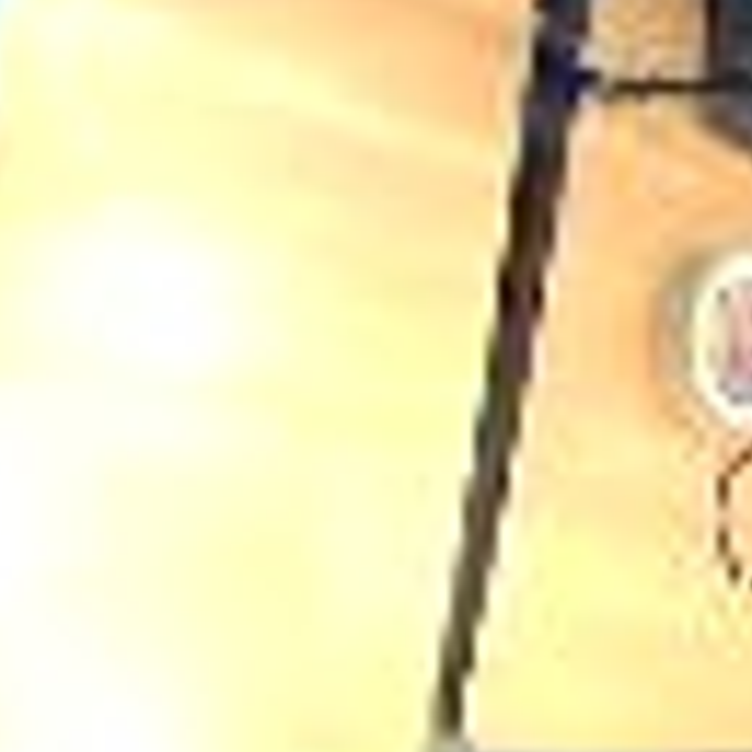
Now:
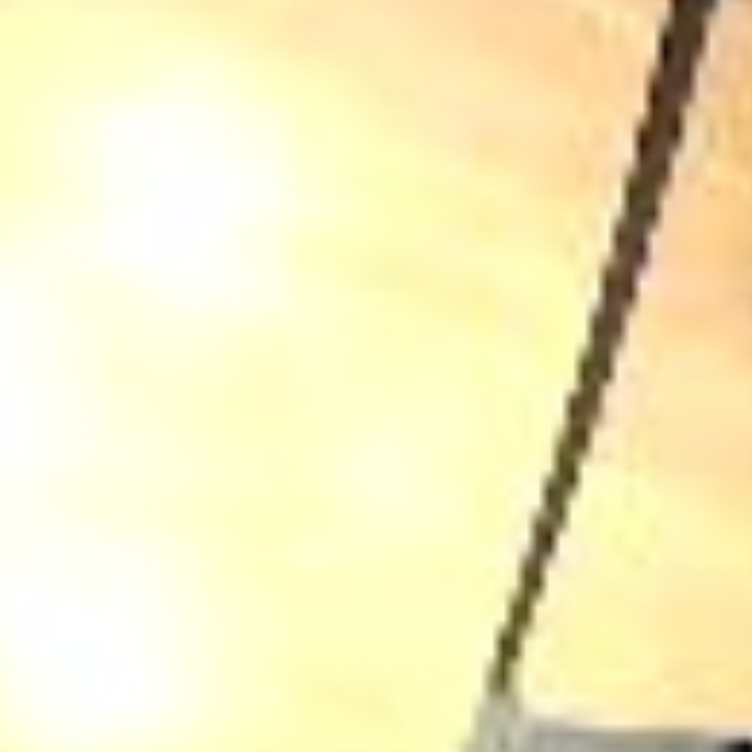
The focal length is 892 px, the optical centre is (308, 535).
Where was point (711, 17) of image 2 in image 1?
[570, 131]
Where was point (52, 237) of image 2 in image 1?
[34, 402]
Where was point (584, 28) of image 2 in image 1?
[443, 177]
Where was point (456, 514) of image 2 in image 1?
[382, 585]
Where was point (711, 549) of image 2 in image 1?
[634, 593]
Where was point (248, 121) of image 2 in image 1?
[176, 295]
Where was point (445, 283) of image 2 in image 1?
[348, 400]
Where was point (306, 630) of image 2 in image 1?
[266, 690]
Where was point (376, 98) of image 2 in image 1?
[275, 262]
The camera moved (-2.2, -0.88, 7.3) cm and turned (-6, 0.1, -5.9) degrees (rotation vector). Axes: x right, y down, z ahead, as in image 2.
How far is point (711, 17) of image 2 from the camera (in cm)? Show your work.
Same point in image 1: (570, 131)
Lens distortion: too large to triangulate
Depth: about 37.6 cm
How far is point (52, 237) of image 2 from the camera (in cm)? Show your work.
Same point in image 1: (34, 402)
Lens distortion: too large to triangulate
Depth: about 23.5 cm
